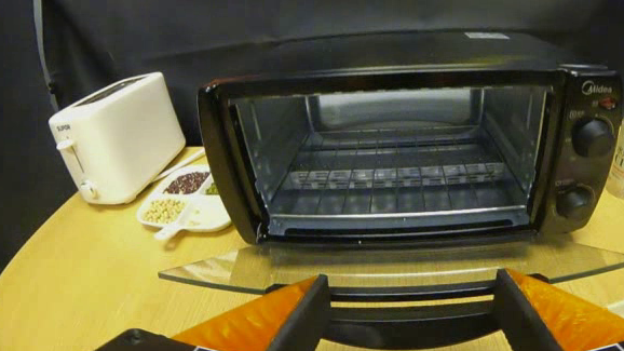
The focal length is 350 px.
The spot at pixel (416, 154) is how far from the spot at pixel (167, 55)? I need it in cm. 50.8
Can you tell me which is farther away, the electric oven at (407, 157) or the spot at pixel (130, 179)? spot at pixel (130, 179)
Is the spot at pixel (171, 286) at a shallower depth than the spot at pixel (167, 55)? Yes.
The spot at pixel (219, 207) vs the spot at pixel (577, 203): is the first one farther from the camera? Yes.
